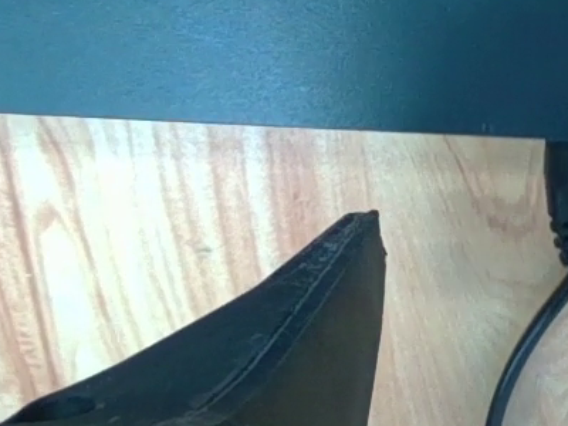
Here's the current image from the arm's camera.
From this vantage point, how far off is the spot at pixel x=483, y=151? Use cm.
16.7 centimeters
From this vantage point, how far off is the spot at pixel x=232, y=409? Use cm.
8.0 centimeters
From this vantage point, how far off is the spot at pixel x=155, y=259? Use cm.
19.4 centimeters
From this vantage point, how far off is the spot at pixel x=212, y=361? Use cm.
9.4 centimeters
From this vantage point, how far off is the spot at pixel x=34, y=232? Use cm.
19.8 centimeters
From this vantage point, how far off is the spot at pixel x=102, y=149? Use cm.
18.7 centimeters
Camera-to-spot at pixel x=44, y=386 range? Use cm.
21.3 centimeters
